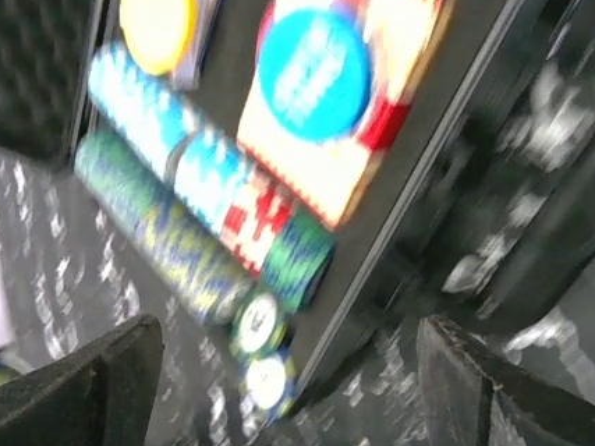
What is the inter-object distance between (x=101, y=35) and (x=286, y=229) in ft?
0.567

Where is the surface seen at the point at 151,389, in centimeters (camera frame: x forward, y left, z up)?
(14.3, 3.5, -4.0)

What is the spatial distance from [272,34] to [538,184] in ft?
0.389

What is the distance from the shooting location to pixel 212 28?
0.275 metres

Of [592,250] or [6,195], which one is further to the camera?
[6,195]

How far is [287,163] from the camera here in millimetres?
249

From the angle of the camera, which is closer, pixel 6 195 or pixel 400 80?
pixel 400 80

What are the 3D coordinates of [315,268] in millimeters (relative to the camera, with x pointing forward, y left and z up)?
(245, -7, -19)

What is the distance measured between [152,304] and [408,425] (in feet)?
0.770

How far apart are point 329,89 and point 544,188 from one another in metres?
0.097

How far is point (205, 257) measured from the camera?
0.991 feet

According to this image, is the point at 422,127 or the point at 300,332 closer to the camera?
the point at 422,127

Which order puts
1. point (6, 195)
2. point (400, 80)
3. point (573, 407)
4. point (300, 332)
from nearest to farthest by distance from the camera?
point (573, 407)
point (400, 80)
point (300, 332)
point (6, 195)

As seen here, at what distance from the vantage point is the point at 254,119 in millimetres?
257

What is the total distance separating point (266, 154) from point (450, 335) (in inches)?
5.91

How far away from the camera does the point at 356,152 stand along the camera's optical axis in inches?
8.80

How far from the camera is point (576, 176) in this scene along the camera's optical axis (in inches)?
8.08

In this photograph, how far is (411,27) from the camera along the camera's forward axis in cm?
19.8

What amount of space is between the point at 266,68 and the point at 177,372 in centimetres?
30.1

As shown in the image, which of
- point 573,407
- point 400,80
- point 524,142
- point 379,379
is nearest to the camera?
point 573,407

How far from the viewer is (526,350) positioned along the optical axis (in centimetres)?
25.5

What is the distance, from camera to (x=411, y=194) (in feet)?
0.721

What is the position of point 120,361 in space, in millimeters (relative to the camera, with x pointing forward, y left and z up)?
(119, 35, -28)
